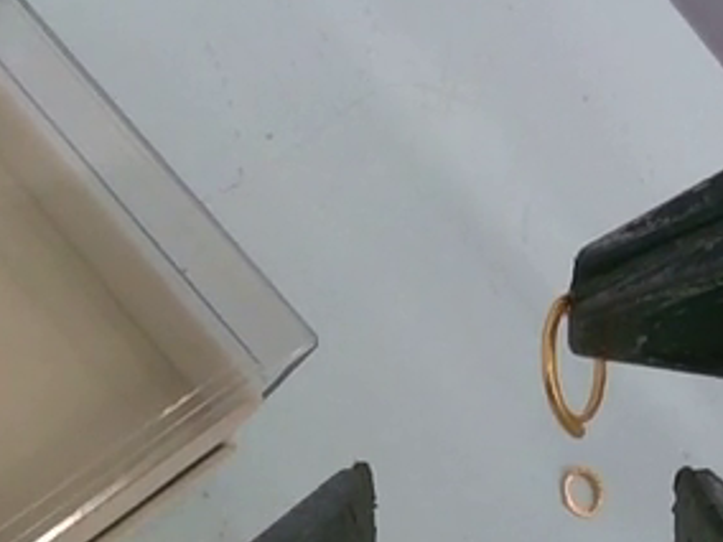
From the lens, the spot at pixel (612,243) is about 156 mm away.
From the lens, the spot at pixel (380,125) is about 487 mm away.
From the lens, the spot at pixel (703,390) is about 504 mm away.
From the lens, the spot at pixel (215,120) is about 445 mm away.
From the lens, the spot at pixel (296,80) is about 476 mm away.
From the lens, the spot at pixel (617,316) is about 152 mm away.
